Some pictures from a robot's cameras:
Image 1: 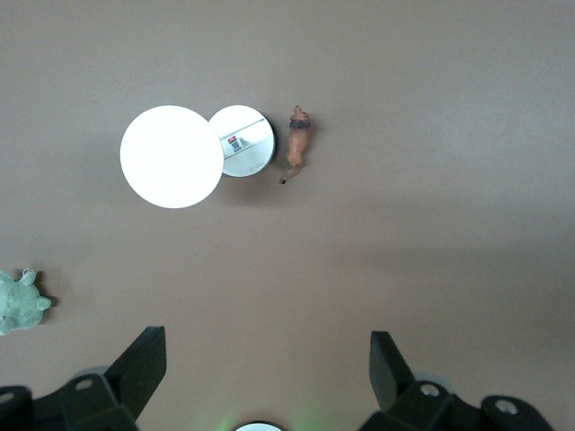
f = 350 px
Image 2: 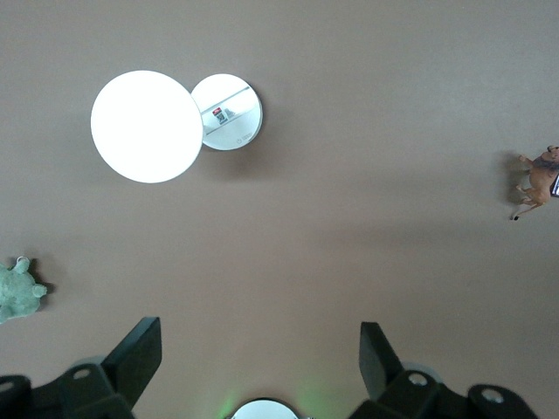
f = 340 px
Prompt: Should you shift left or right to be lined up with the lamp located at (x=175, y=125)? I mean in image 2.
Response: left

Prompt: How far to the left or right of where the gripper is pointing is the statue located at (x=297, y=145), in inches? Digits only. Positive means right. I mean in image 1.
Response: +0.9

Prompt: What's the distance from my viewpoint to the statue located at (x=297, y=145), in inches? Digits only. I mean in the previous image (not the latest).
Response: 22.0

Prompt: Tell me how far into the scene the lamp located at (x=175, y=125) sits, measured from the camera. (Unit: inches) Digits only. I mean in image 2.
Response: 14.2

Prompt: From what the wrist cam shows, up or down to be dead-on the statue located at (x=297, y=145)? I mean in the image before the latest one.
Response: up

